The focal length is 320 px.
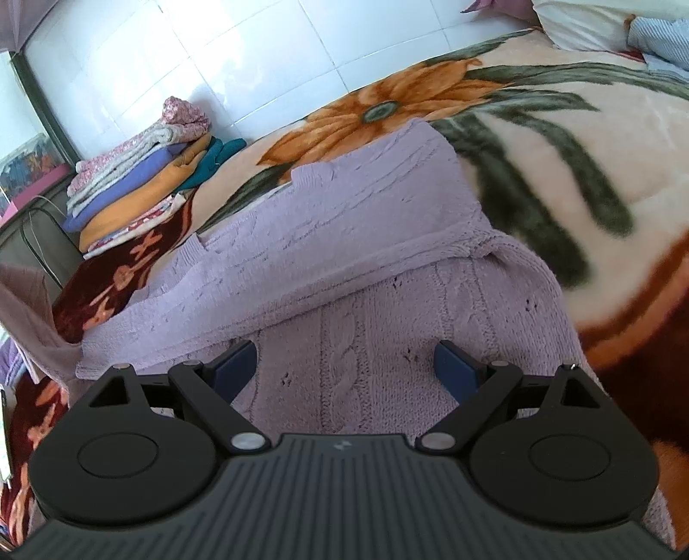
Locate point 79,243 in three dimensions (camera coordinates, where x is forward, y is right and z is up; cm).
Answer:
(74.1, -81.8, 8.0)

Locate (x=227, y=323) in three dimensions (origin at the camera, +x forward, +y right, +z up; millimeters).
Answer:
(226, -87, -40)

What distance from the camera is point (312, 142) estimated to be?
0.60m

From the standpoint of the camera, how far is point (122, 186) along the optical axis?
65.9 cm

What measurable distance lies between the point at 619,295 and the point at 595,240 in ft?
0.13

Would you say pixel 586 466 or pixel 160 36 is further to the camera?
pixel 160 36

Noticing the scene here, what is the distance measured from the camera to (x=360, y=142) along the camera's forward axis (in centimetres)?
50.3

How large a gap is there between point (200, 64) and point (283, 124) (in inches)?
12.46

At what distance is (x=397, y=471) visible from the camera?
0.05 metres

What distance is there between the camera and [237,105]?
31.78 inches

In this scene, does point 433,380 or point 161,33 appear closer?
point 433,380

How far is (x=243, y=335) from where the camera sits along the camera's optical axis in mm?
217

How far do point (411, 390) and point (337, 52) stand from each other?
2.904ft

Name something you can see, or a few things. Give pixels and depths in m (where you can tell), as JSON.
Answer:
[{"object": "pinkish knit", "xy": [26, 301]}, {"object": "lilac cable-knit sweater", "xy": [344, 258]}, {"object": "flowered blanket", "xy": [560, 150], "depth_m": 0.201}]

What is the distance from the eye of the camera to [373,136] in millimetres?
499

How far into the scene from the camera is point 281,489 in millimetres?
43

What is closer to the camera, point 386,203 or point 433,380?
point 433,380

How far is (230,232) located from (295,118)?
610 mm
